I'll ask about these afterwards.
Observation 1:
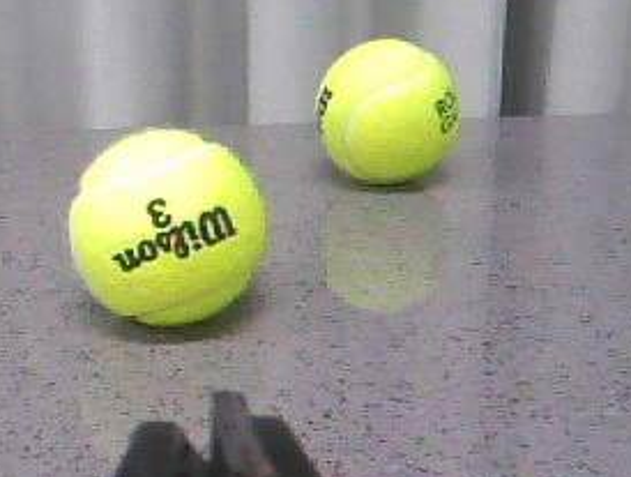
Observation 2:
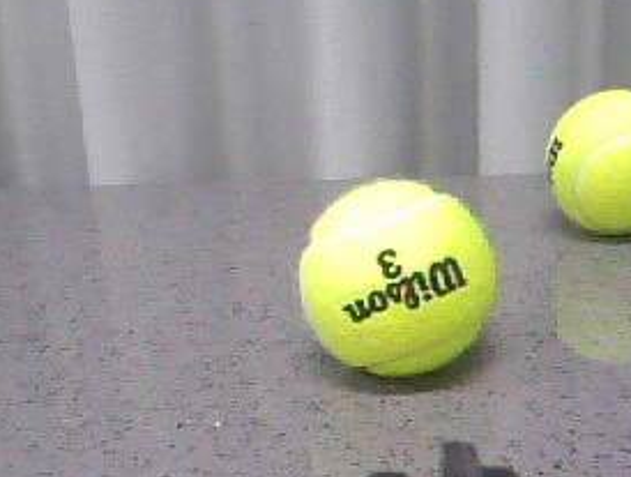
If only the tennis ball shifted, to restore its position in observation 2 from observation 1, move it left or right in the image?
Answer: right
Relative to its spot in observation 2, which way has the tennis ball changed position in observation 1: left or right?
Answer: left
